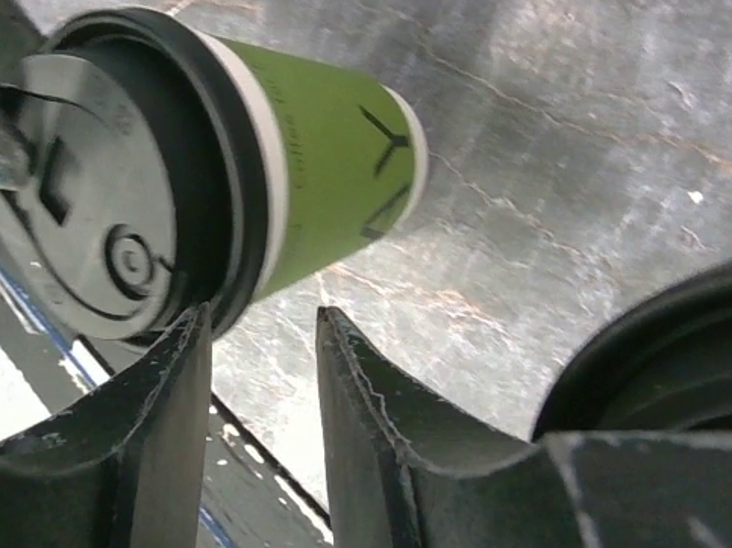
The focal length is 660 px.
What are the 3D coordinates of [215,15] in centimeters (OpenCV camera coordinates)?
(-6.6, -11.4, 27.8)

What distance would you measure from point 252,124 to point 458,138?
0.344 ft

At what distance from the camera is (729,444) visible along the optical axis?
0.121 ft

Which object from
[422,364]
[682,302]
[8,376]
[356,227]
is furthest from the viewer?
[8,376]

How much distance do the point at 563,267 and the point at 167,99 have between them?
0.460ft

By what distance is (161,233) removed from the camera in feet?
0.449

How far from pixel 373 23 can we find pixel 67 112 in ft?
0.433

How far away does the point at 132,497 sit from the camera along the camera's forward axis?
0.205 feet

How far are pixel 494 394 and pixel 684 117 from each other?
0.108 metres

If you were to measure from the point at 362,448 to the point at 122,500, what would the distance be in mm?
29

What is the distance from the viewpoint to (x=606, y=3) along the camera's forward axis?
200 mm

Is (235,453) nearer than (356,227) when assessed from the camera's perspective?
No

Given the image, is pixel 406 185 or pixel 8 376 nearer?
pixel 406 185

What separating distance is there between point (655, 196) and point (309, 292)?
13.5 centimetres

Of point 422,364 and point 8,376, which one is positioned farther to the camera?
point 8,376

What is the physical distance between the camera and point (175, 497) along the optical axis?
0.091 meters

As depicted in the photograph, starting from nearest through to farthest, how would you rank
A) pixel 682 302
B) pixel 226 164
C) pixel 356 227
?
pixel 682 302 < pixel 226 164 < pixel 356 227

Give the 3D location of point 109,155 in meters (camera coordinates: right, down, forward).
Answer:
(-0.057, -0.027, 0.140)

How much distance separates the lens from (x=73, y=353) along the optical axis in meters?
0.387

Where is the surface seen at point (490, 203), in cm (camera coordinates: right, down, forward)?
(4.1, -2.4, 23.0)

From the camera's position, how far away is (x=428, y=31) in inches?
9.03

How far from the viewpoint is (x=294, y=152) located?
0.510 ft

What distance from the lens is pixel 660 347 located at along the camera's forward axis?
0.327 feet
